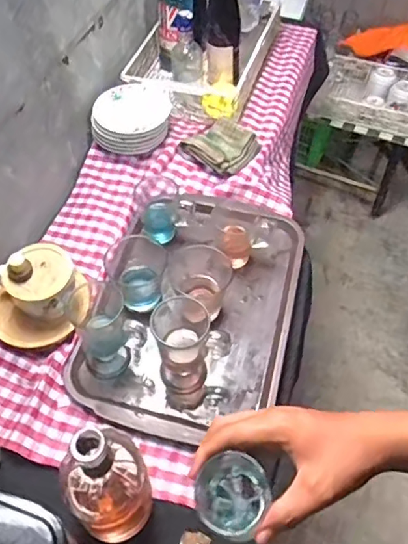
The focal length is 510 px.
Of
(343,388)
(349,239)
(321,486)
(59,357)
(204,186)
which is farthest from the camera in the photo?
(349,239)

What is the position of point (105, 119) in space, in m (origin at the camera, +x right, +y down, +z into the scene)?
(-0.190, -0.294, 0.956)

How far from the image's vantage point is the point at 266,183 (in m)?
0.974

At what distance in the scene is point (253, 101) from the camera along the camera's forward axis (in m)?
1.064

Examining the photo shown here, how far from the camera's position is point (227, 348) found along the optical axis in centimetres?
69.3

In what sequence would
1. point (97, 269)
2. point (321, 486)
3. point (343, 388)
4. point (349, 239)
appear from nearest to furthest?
point (321, 486), point (97, 269), point (343, 388), point (349, 239)

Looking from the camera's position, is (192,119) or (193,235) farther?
(192,119)

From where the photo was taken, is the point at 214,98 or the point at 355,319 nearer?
the point at 214,98

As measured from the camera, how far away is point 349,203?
1.989 metres

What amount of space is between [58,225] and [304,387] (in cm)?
95.2

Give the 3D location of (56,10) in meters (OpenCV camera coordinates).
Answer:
(-0.242, -0.428, 0.797)

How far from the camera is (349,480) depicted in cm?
38.8

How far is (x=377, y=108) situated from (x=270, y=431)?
1404mm

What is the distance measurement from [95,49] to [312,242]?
1191 millimetres

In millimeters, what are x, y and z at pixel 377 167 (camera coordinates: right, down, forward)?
(761, -462, 2244)

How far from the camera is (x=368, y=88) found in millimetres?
1683

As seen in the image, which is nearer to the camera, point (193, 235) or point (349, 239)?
point (193, 235)

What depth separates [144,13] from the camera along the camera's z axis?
1087 millimetres

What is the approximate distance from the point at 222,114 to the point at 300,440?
0.762 m

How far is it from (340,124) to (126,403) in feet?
4.101

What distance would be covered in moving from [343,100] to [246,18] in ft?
1.915

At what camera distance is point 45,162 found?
0.891 m

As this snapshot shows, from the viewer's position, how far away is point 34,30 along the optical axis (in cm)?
75.8
